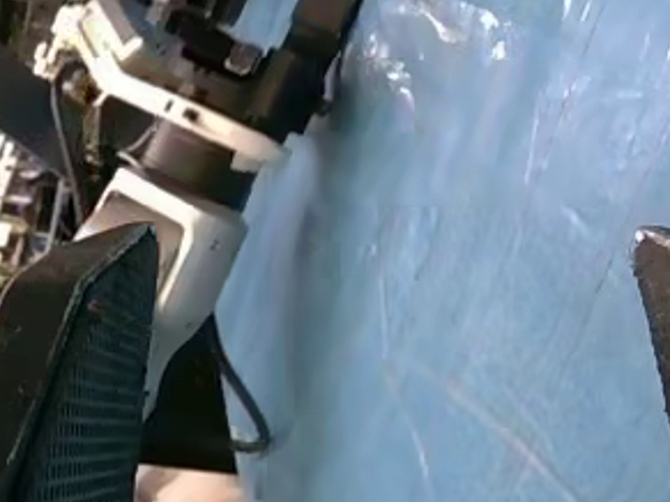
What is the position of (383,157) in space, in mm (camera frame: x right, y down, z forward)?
(16, -32, 310)

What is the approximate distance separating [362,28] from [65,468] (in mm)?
309

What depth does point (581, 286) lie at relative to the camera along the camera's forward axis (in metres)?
0.19

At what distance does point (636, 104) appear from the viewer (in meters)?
0.18

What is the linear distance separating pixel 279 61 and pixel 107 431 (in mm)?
291

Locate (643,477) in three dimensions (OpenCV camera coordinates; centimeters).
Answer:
(5.3, 3.9, 16.3)

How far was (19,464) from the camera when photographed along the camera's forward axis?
0.06 metres

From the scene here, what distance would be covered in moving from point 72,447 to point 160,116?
0.29m

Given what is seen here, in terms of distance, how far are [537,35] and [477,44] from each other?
0.03 m

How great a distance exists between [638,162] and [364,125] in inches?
6.60

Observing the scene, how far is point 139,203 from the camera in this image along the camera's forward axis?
0.36 metres

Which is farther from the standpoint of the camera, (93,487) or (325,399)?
(325,399)

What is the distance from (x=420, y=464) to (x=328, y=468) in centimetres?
7.2

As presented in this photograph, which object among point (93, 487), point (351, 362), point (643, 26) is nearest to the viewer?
point (93, 487)

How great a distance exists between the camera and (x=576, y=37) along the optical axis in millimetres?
202

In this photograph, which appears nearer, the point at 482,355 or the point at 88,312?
the point at 88,312

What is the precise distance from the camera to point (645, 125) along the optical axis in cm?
17.5

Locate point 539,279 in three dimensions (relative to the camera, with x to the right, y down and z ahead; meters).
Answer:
(0.044, 0.006, 0.202)

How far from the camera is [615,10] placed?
190 mm

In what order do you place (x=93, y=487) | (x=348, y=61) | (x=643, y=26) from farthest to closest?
(x=348, y=61), (x=643, y=26), (x=93, y=487)

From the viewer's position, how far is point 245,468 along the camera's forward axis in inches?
16.19

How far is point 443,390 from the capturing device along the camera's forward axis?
23.7cm

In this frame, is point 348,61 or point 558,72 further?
point 348,61
